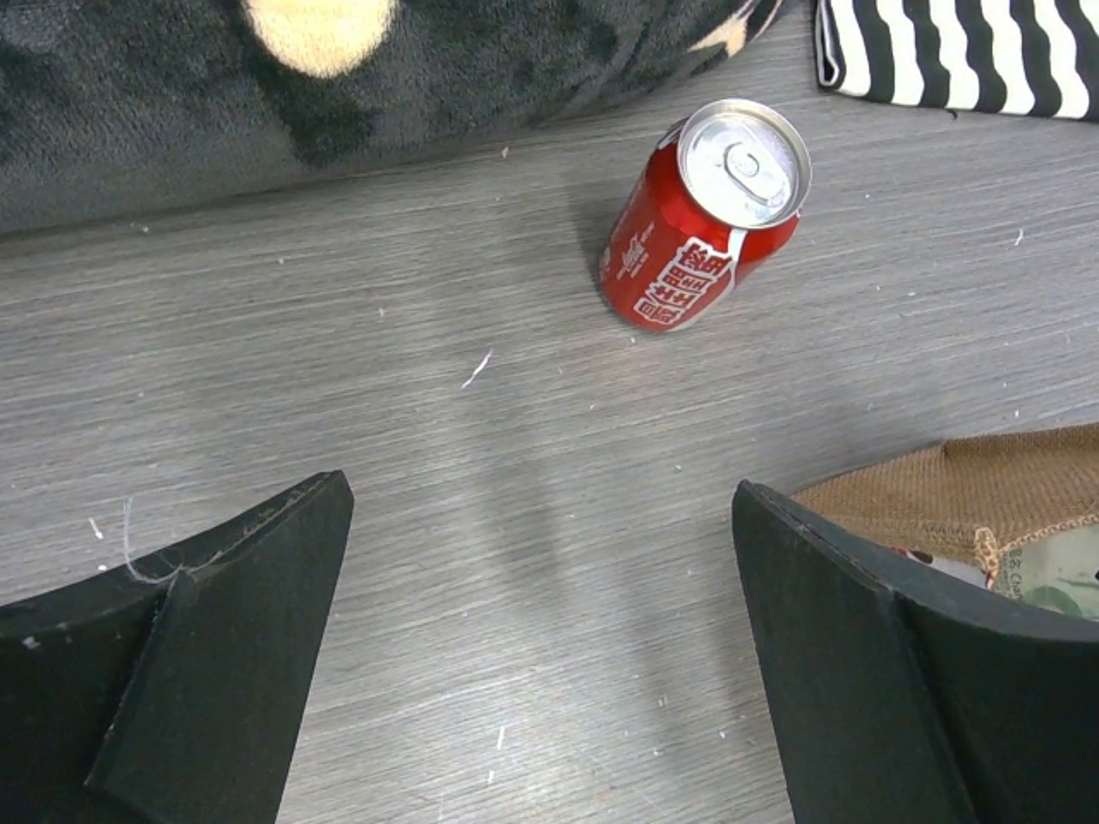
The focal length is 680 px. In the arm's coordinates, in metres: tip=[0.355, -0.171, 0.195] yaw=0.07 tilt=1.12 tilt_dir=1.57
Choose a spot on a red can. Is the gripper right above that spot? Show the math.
Red can: at (704, 213)
Where the gripper would land: (484, 536)
Offset right in the image ≈ 0.069 m
Offset up in the image ≈ 0.112 m
Image right, in the arm's axes = (cos(yaw), sin(yaw)) = (cos(0.07), sin(0.07)) = (0.998, 0.070)
Image up, in the arm's axes = (-sin(yaw), cos(yaw)) = (-0.070, 0.998)
Move = offset right × image right + offset up × image up = 0.069 × (0.998, 0.070) + 0.112 × (-0.070, 0.998) = (0.061, 0.117) m
Goal = tip + move = (0.355, -0.171) + (0.061, 0.117) = (0.416, -0.054) m
Distance to move = √(0.061² + 0.117²) = 0.132 m
Lined up (within 0.02 m)? 0.132 ≥ 0.02, so no
